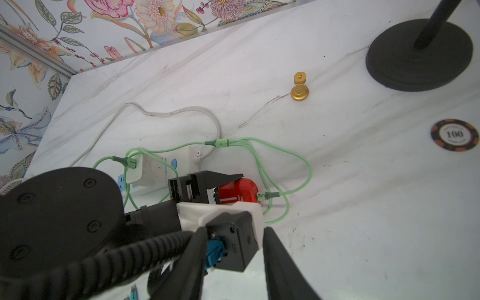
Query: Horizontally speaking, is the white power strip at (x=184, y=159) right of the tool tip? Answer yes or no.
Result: no
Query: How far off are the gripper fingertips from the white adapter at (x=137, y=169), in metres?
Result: about 0.222 metres
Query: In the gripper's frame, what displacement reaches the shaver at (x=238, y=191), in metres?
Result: 0.003 metres right, then 0.070 metres down, then 0.117 metres forward
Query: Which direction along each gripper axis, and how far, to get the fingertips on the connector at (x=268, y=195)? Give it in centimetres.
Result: 5.2 centimetres right, then 9.7 centimetres down, then 14.0 centimetres forward
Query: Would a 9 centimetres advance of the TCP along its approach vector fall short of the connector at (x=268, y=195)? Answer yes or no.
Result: yes
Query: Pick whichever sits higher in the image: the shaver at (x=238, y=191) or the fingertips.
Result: the shaver at (x=238, y=191)
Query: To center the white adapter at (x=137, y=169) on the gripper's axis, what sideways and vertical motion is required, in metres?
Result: 0.152 metres left, then 0.060 metres down
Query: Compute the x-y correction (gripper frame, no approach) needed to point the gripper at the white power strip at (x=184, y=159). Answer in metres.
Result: 0.094 metres left, then 0.072 metres down
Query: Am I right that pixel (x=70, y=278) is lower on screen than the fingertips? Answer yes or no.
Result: yes
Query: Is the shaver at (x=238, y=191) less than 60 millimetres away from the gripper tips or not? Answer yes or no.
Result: no
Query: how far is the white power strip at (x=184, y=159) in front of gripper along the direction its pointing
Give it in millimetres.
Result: about 199 millimetres
